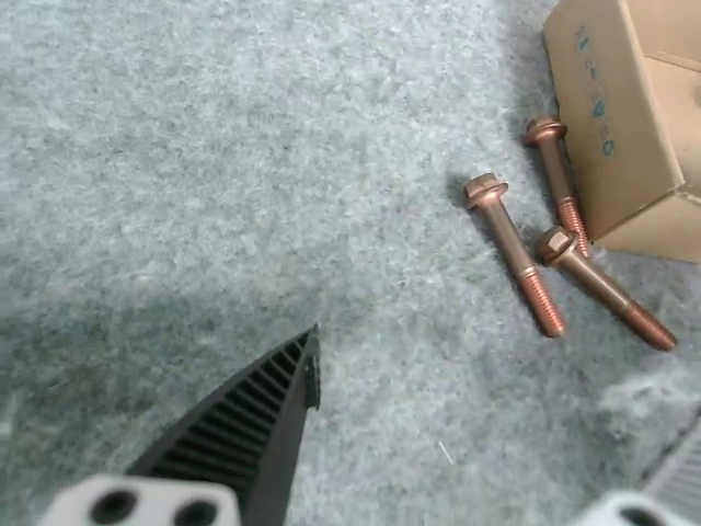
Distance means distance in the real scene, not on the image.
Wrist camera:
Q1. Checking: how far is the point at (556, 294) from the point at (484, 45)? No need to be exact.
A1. ~14 cm.

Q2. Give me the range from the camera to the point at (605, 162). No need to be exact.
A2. ~22 cm.

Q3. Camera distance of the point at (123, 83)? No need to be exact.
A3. ~19 cm.

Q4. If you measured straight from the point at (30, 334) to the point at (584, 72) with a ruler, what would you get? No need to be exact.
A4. ~26 cm.

